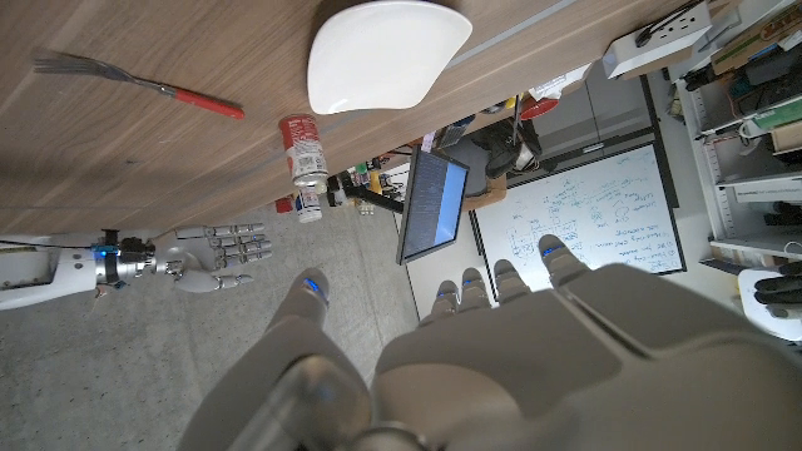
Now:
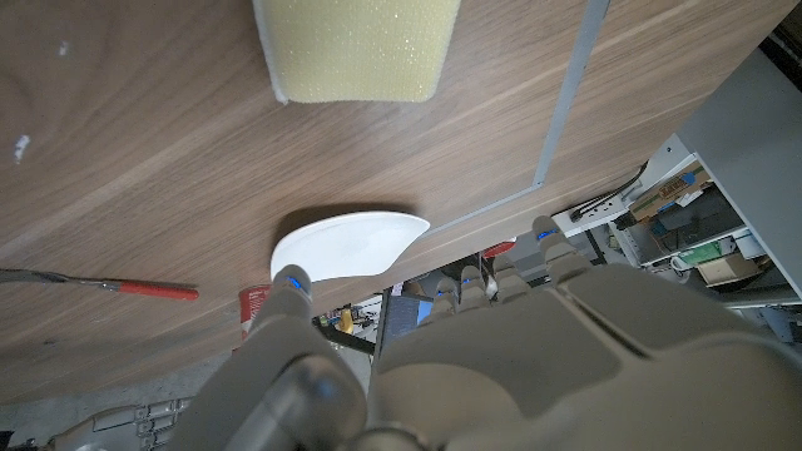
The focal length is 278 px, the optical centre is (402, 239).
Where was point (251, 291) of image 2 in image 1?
[290, 119]
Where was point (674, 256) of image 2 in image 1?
[748, 119]
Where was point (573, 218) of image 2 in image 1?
[639, 41]
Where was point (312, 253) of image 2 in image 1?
[346, 68]
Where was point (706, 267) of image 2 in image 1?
[782, 131]
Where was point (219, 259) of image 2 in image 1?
[258, 69]
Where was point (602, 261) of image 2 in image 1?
[655, 130]
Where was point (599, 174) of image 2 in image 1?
out of view
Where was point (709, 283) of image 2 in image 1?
[778, 151]
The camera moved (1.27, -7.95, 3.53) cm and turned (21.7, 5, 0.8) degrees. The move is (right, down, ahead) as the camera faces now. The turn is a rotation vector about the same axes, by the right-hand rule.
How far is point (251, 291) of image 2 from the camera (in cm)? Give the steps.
Match in image 1: (290, 119)
Lens distortion: small, but non-square pixels can throw off triangulation
Depth by eye ~ 46.8 cm
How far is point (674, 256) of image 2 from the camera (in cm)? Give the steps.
Match in image 1: (748, 119)
Lens distortion: small, but non-square pixels can throw off triangulation
Depth by eye ~ 162.5 cm
